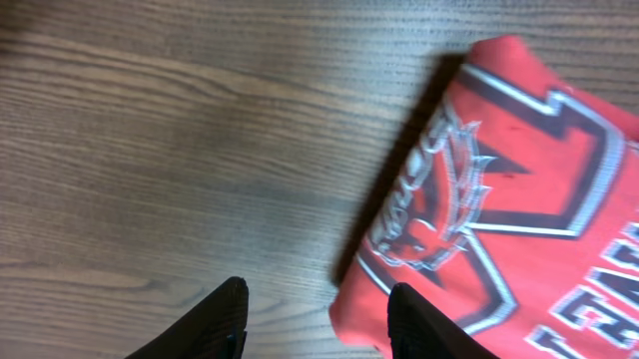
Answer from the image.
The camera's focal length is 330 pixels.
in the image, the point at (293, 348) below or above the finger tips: Below.
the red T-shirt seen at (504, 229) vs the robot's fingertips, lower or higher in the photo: Higher.
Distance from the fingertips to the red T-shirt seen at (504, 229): 4.9 inches.
